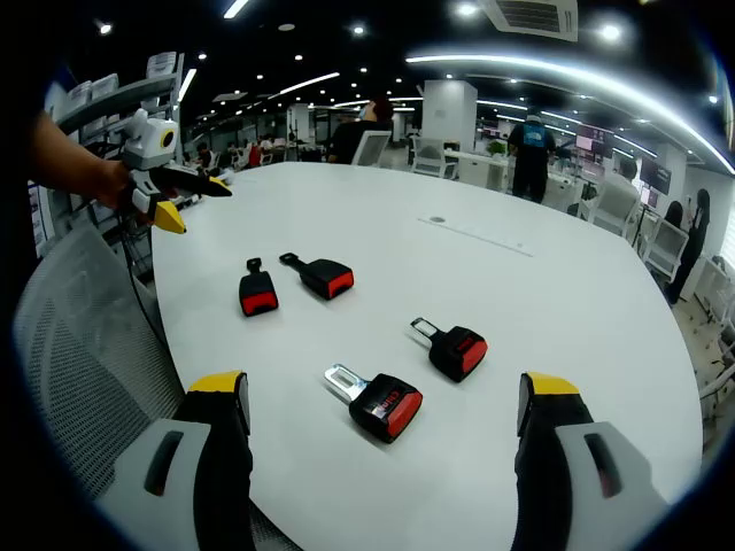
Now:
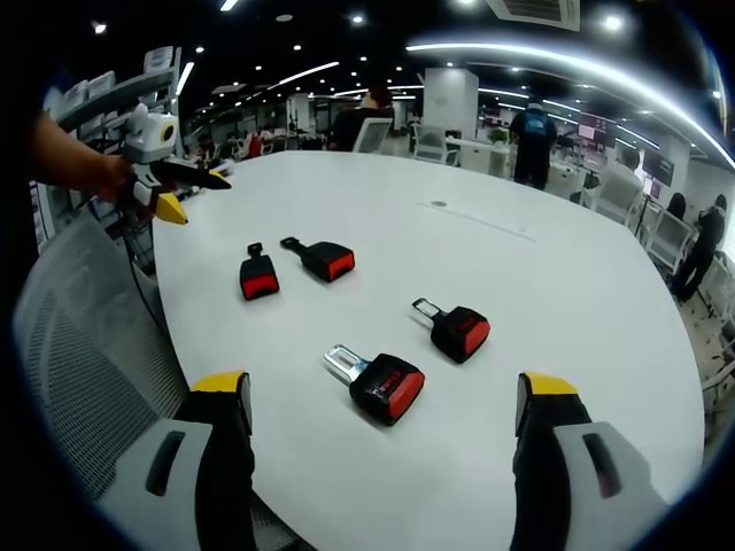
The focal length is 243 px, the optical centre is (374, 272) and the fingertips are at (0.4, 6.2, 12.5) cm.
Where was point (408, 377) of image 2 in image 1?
[406, 397]
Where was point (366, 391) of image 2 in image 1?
[366, 411]
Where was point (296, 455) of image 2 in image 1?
[296, 471]
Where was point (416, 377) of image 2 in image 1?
[414, 397]
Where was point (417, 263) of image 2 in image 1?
[415, 281]
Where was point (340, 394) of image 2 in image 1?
[340, 413]
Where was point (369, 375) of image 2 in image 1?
[368, 395]
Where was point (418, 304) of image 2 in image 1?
[416, 324]
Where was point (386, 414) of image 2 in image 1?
[385, 433]
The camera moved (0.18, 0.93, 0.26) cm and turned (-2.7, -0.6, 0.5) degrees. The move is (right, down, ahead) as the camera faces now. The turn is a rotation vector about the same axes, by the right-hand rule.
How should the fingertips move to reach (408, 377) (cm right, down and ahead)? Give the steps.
In image 1: (406, 397)
Lens distortion: small
Without the rotation = (406, 397) rotated by (2.7, 0.6, -0.5) degrees = (409, 383)
Parallax in y = 383 - 377 = 6 px, too small to triangulate
Depth ≈ 17.5 cm
Right of the camera ≈ 2.6 cm
Down from the camera ≈ 8.1 cm
Offset = (right, down, depth) - fingertips = (2.6, 8.1, 17.5) - (0.4, 6.2, 12.5) = (2.2, 1.9, 5.0) cm
Would closing now pinch that exact spot? no
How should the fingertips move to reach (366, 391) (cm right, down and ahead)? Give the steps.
In image 1: (366, 411)
Lens distortion: too large to triangulate
Depth ≈ 16.6 cm
Right of the camera ≈ -0.6 cm
Down from the camera ≈ 8.9 cm
Offset = (right, down, depth) - fingertips = (-0.6, 8.9, 16.6) - (0.4, 6.2, 12.5) = (-1.0, 2.7, 4.1) cm
Would closing now pinch that exact spot? no
